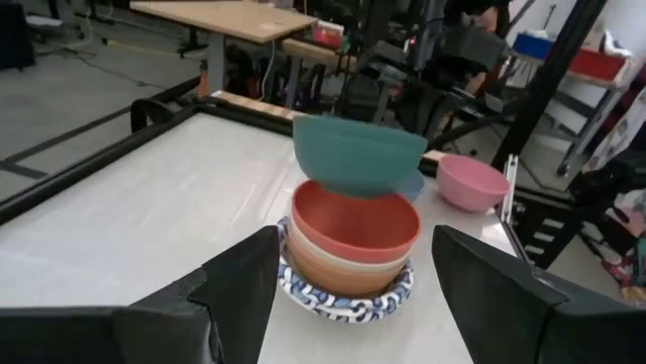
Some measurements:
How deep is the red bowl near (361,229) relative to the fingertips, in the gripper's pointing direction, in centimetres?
30.3 centimetres
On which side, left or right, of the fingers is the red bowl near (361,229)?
right
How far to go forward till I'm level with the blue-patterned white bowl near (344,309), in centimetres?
18.0 centimetres
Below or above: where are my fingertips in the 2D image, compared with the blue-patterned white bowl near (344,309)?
above
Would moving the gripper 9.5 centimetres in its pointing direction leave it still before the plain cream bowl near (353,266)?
yes
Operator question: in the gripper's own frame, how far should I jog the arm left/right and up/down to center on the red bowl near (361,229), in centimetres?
right: 3.8 centimetres; down: 15.3 centimetres
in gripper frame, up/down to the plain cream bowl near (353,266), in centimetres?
down: 13.5 centimetres
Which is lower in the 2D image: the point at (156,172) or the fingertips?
the fingertips
